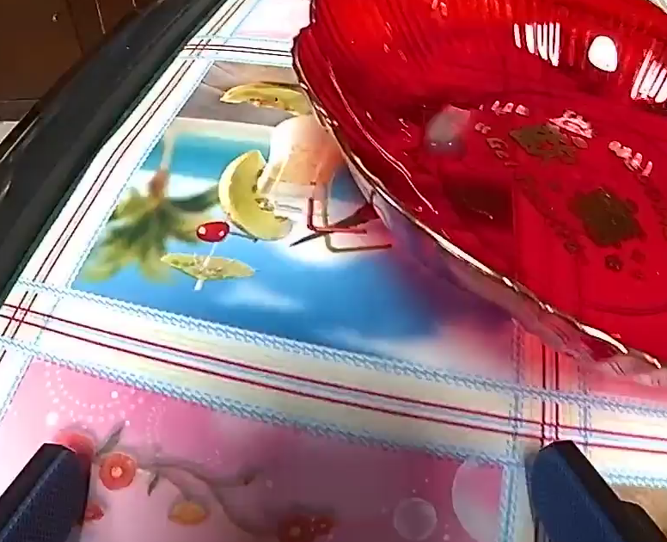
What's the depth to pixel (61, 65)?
Pixel (61, 65) sits about 124.3 centimeters away.
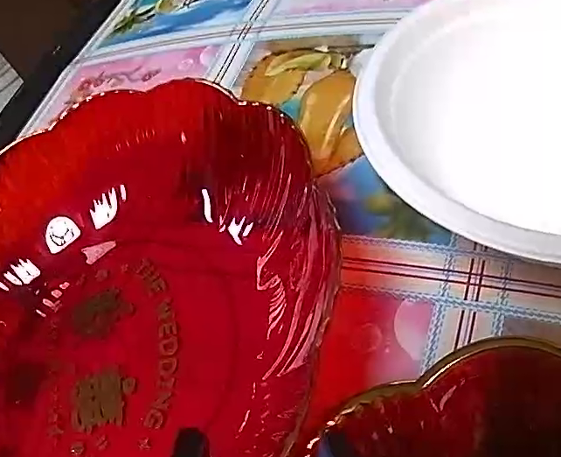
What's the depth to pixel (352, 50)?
Pixel (352, 50) sits about 26.2 centimeters away.
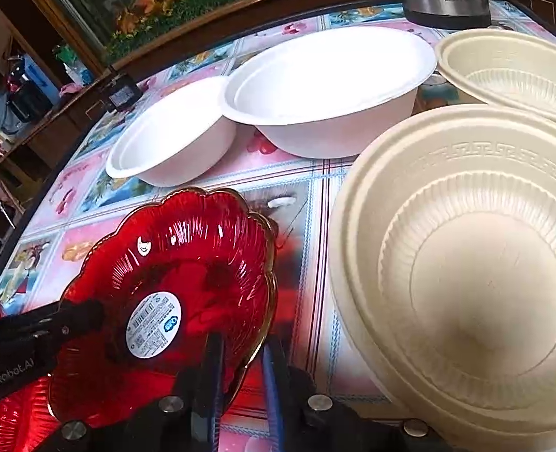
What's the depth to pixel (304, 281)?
Pixel (304, 281) sits about 16.0 centimeters away.
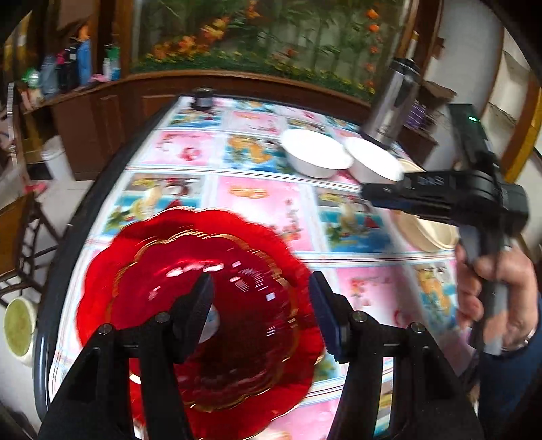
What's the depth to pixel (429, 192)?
Pixel (429, 192) sits about 12.7 centimeters away.
